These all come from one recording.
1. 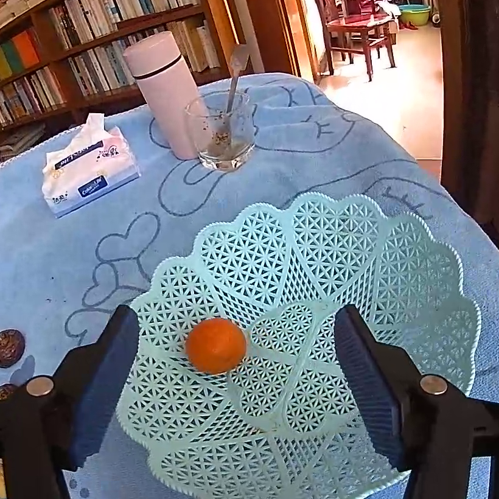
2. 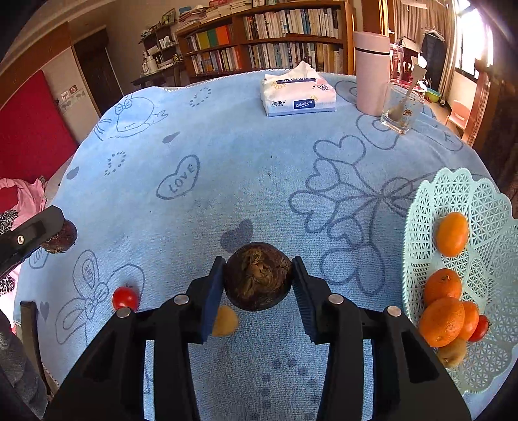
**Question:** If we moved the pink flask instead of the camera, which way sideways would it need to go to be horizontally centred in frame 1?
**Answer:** Right

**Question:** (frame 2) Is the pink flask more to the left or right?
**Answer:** Right

